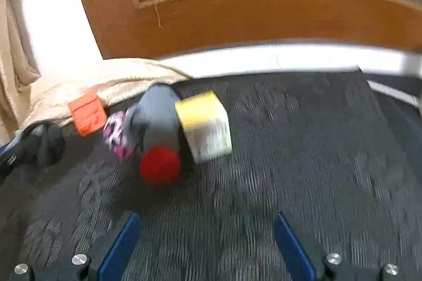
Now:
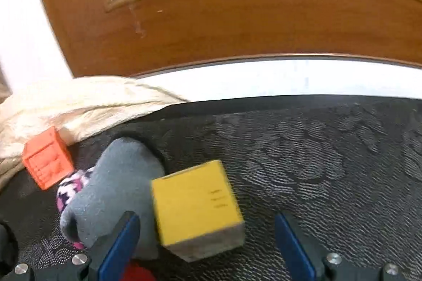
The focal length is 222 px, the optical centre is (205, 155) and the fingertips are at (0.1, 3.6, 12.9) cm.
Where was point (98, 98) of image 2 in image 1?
[126, 73]
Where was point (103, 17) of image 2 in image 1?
[133, 15]
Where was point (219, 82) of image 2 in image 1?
[216, 63]
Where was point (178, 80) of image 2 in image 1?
[186, 62]
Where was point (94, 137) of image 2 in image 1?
[121, 102]
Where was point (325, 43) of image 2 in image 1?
[297, 33]
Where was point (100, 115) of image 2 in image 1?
[126, 86]
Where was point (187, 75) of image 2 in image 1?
[193, 58]
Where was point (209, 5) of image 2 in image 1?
[209, 9]
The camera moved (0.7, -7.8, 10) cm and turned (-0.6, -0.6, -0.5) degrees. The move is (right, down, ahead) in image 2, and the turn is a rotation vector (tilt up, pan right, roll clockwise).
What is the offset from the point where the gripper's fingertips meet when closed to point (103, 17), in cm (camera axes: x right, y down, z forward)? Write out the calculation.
In image 1: (133, 15)
Lens distortion: too large to triangulate
Depth by eye ≈ 21.8 cm
Right of the camera ≈ -12.9 cm
Down from the camera ≈ -17.5 cm
From the fingertips = (right, down, depth) - fingertips = (-12.9, -17.5, 21.8) - (0.1, 3.6, 12.9) = (-13.0, -21.1, 8.9) cm
Between the fingers? no
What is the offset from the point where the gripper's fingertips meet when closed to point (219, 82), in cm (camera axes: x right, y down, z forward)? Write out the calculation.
In image 1: (216, 63)
Lens distortion: too large to triangulate
Depth by eye ≈ 28.0 cm
Right of the camera ≈ 1.8 cm
Down from the camera ≈ -9.6 cm
From the fingertips = (right, down, depth) - fingertips = (1.8, -9.6, 28.0) - (0.1, 3.6, 12.9) = (1.7, -13.2, 15.1) cm
Between the fingers? no
